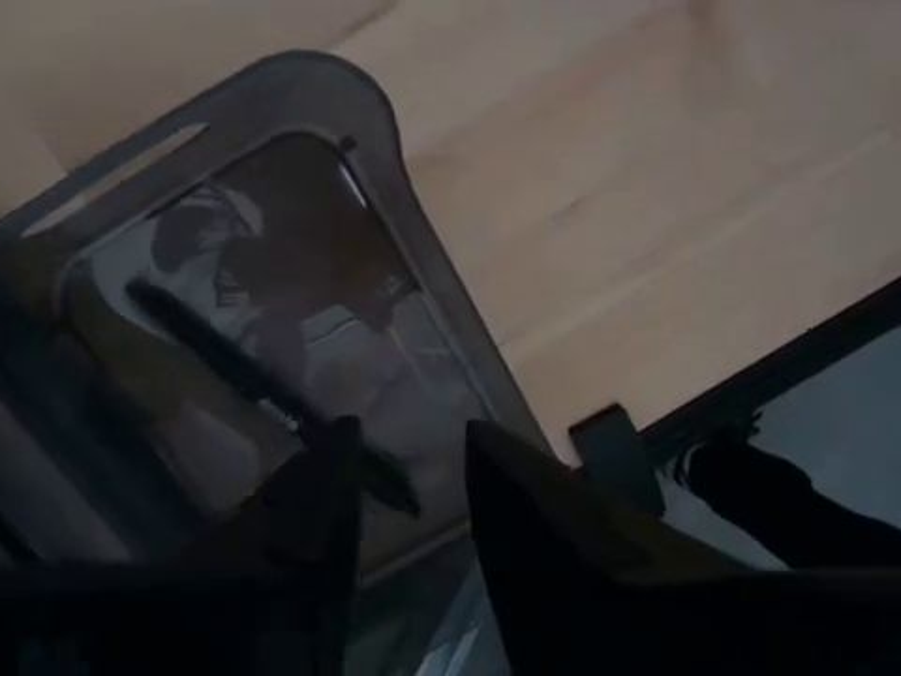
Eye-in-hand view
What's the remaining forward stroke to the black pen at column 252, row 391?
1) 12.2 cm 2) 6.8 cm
1)

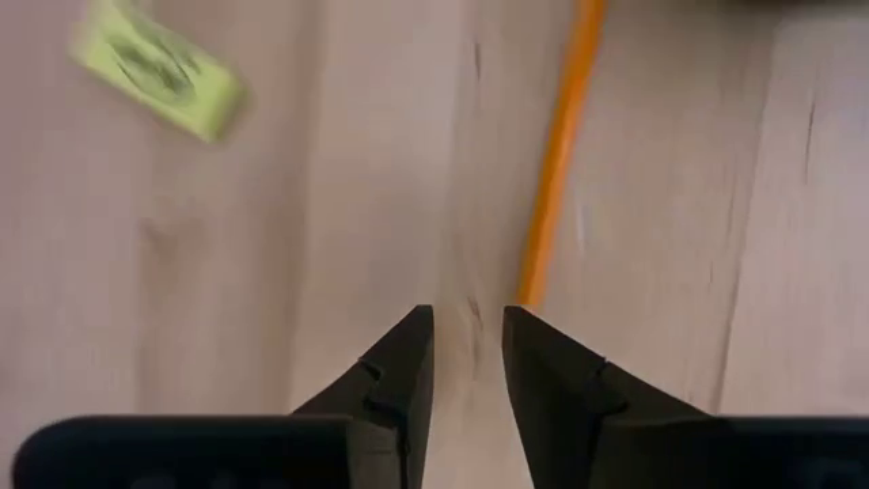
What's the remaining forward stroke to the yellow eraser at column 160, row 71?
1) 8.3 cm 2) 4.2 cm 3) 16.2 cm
2)

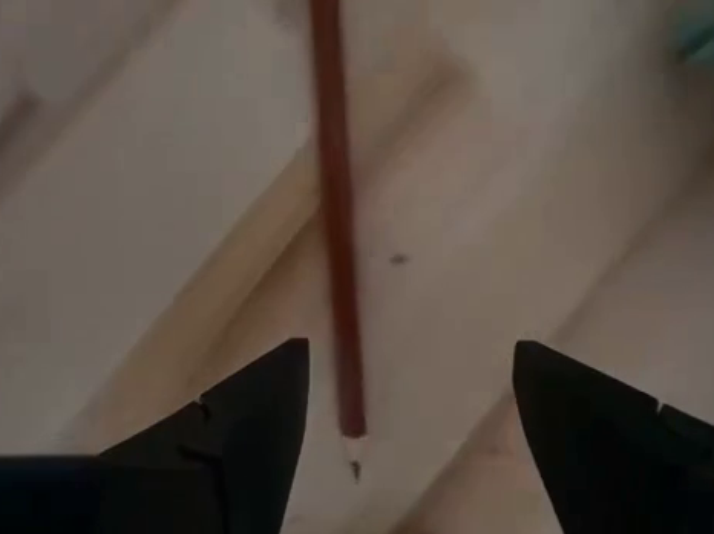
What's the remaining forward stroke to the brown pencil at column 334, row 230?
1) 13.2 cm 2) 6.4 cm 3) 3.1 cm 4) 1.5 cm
3)

